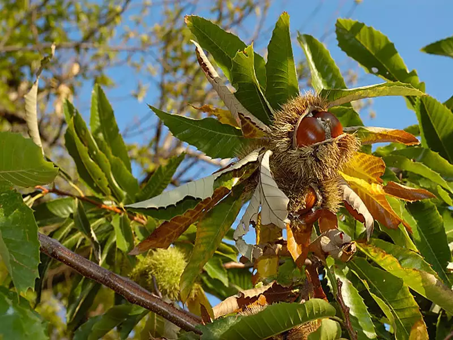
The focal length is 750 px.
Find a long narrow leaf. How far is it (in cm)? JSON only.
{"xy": [280, 66], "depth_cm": 65.7}
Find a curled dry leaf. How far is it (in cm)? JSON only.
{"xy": [192, 187], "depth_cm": 59.3}
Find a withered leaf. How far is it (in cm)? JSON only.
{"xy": [179, 224], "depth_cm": 62.8}
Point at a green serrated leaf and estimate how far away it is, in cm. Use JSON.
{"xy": [209, 238], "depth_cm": 62.3}
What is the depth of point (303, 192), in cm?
62.3
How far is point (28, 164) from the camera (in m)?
0.556
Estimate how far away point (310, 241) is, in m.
0.624
